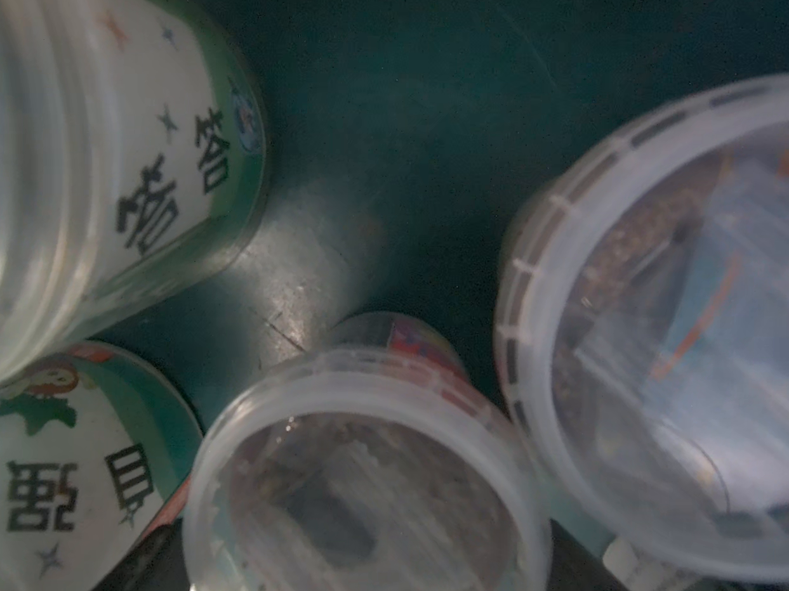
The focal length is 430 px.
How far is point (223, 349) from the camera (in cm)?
14.7
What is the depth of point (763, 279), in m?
0.065
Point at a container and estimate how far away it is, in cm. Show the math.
Pixel: (726, 309)
Endpoints: (725, 87), (725, 577)
Span in the image = 577 − 87 = 490 px
Actual span ≈ 6.9 cm
Distance = focal length × actual span / span in the image = 430 × 6.9 / 490 = 6.1 cm
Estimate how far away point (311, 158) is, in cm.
12.9
